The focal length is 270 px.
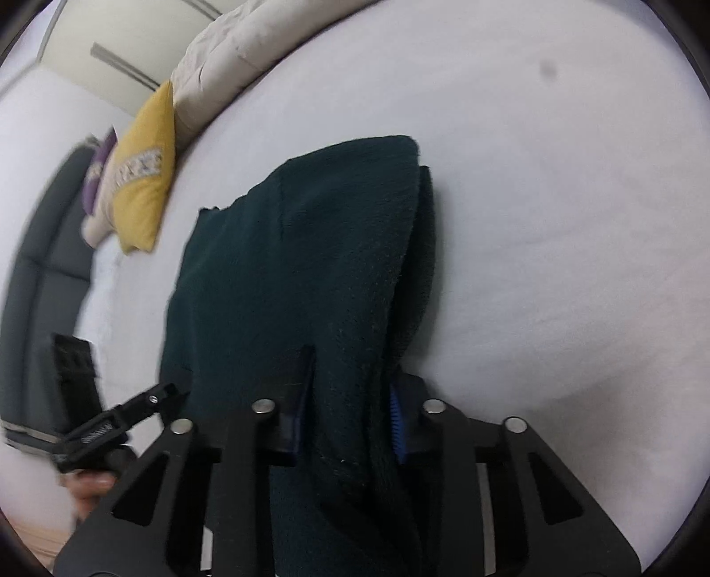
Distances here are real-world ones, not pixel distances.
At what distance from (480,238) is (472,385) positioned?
0.200 ft

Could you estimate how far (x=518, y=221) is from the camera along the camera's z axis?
99mm

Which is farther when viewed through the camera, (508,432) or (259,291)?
(259,291)

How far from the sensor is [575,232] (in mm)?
82

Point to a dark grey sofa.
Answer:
[40, 266]

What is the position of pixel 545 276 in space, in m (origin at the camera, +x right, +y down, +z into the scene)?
(0.076, -0.006, 0.087)

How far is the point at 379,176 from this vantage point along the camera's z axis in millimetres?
120

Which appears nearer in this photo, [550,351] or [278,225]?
[550,351]

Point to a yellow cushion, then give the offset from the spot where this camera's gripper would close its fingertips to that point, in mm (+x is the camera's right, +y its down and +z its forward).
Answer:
(144, 178), offset (-451, -285, 318)

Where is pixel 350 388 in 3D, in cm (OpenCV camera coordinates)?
(0.1, 3.4, 9.2)

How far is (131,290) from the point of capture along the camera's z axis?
0.493 metres

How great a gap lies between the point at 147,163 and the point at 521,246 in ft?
2.221

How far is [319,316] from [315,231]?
0.042 m

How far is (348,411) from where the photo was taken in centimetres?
8.9

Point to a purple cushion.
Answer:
[96, 178]

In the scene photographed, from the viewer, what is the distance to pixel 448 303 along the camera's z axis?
0.359 feet

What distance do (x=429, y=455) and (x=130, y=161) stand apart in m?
0.730

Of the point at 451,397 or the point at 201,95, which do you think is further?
the point at 201,95

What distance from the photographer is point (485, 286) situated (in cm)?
10.2

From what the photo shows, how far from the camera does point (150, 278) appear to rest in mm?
404
